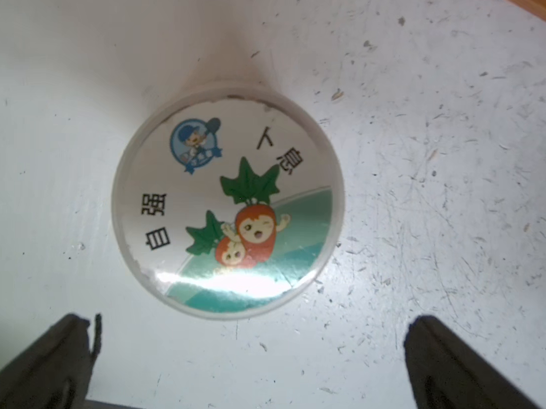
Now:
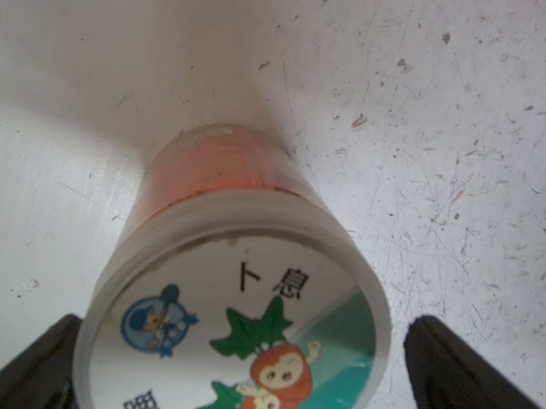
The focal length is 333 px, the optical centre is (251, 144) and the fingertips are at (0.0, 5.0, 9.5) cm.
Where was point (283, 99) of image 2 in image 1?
[272, 81]
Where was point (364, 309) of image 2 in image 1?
[328, 206]
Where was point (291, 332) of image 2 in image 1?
[275, 198]
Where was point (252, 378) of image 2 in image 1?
[234, 223]
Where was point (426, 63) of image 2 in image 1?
[387, 42]
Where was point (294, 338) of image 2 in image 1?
[275, 204]
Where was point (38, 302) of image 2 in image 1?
[84, 262]
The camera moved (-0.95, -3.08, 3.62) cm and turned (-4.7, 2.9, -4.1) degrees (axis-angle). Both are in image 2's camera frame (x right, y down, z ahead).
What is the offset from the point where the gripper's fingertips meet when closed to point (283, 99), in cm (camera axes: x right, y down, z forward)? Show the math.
In image 1: (272, 81)
Lens distortion: small
Corrected for the turn = (272, 81) rotated by (4.7, -2.9, 4.1) degrees = (261, 53)
Parallax in y = 53 - 99 = -46 px
Pixels from centre = 53 - 144 = -91 px
Depth = (focal length * move down - pixels from centre * move ahead) / parallax = (333 * (-3.08) - (-91) * 3.62) / (-46) = (-1025.64 - (-329.42)) / (-46) = -696.22 / (-46) = 15.1 cm
Right of the camera ≈ 1.5 cm
Down from the camera ≈ -1.9 cm
Offset = (right, down, depth) - fingertips = (1.5, -1.9, 15.1) - (0.0, 5.0, 9.5) = (1.5, -6.9, 5.6) cm
Is that point where the fingertips would close? no
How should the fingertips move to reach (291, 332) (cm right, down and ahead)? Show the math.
In image 1: (275, 198)
Lens distortion: small
Corrected for the turn = (275, 198) rotated by (4.7, -2.9, 4.1) degrees = (255, 171)
Parallax in y = 171 - 332 = -161 px
Pixels from centre = 171 - 144 = 27 px
Depth = (focal length * move down - pixels from centre * move ahead) / parallax = (333 * (-3.08) - 27 * 3.62) / (-161) = (-1025.64 - 97.74) / (-161) = -1123.38 / (-161) = 7.0 cm
Right of the camera ≈ 0.9 cm
Down from the camera ≈ 3.7 cm
Offset = (right, down, depth) - fingertips = (0.9, 3.7, 7.0) - (0.0, 5.0, 9.5) = (0.9, -1.3, -2.5) cm
Is that point where the fingertips would close? no
